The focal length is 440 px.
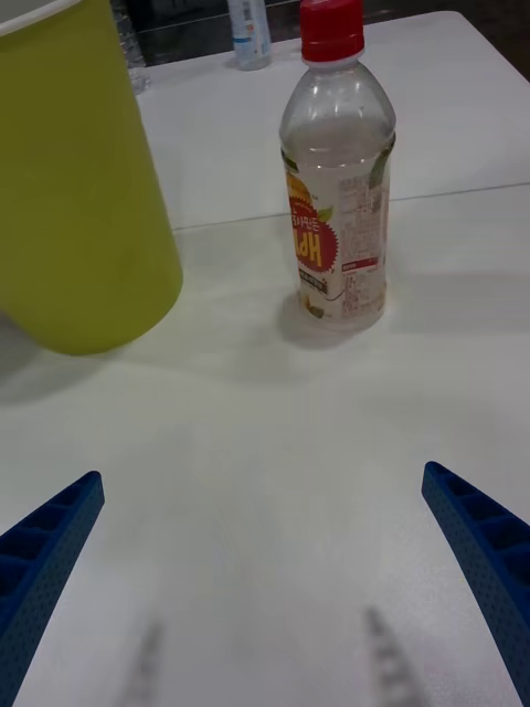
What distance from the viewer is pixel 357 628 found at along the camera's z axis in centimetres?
21.1

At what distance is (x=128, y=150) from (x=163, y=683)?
12.18 inches

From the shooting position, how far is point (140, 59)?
2.394ft

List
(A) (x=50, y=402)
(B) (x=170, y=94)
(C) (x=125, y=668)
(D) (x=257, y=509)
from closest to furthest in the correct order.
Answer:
(C) (x=125, y=668)
(D) (x=257, y=509)
(A) (x=50, y=402)
(B) (x=170, y=94)

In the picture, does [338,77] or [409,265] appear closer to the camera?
[338,77]

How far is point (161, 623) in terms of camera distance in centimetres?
22.7

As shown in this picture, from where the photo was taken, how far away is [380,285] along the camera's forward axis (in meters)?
0.321

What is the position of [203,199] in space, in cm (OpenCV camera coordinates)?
(-6.6, -18.3, 50.4)

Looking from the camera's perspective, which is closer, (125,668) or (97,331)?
(125,668)

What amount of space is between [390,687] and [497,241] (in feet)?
1.154

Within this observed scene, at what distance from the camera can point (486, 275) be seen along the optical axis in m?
0.360

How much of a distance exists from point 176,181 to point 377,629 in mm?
510

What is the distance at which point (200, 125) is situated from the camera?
2.077ft

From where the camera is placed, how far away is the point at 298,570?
234 mm

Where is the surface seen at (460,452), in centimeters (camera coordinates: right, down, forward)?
(12.3, 5.9, 26.5)

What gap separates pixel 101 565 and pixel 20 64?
270mm

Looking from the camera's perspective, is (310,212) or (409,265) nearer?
(310,212)

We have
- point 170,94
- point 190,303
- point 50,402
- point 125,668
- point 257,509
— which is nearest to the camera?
point 125,668

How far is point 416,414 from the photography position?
288 millimetres

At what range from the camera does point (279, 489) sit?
0.268 metres

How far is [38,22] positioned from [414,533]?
0.320 meters

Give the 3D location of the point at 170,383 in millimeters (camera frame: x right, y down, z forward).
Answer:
(-70, 21, 341)

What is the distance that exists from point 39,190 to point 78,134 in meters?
0.040
